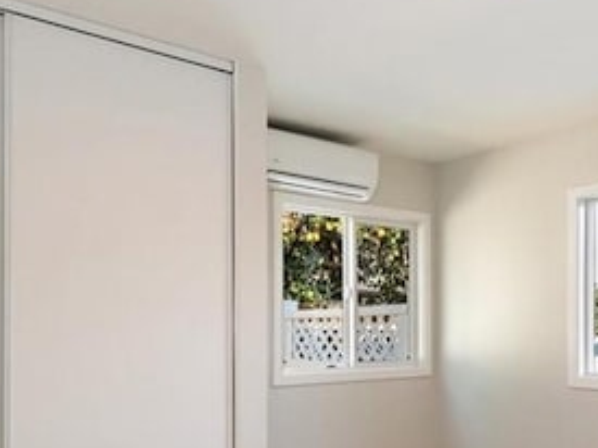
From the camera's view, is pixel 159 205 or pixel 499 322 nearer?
pixel 159 205

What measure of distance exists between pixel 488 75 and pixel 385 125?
86 cm

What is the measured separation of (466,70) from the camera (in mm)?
2670

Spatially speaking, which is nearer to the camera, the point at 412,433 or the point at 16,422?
the point at 16,422

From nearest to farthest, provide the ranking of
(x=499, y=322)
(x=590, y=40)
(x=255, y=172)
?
(x=590, y=40) → (x=255, y=172) → (x=499, y=322)

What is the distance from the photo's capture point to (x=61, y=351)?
2388 mm

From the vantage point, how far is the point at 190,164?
2.67 metres

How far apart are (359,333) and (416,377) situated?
18.7 inches

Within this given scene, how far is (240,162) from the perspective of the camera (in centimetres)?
276

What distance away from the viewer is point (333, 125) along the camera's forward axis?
356 centimetres

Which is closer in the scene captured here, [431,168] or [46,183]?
[46,183]

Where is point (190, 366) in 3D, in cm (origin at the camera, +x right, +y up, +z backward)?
(-39, -54, -257)

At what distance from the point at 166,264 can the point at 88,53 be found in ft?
2.49

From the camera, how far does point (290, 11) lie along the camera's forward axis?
2343mm

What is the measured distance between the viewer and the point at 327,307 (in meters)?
3.83

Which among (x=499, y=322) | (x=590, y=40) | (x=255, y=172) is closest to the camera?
(x=590, y=40)

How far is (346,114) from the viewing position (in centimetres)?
337

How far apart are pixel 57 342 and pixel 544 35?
1968 millimetres

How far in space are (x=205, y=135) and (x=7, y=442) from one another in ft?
4.10

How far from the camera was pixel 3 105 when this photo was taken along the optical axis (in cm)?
244

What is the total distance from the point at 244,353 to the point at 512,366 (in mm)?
1653

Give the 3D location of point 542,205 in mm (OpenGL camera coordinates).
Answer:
(1321, 109, -3422)

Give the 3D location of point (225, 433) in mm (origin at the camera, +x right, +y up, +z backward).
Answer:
(-271, -815, -2607)
